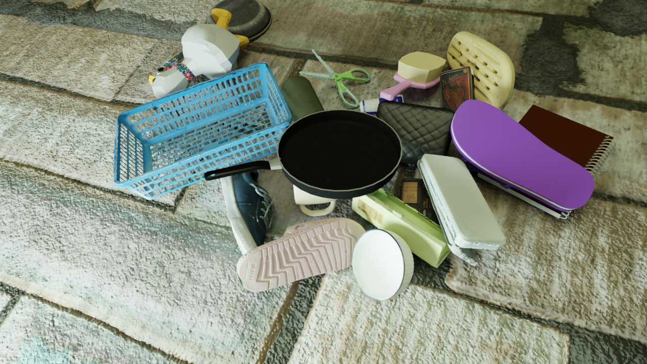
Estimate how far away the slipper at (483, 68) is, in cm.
97.4
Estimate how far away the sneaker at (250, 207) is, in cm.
88.9
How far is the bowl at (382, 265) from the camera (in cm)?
78.8
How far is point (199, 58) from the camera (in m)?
1.038
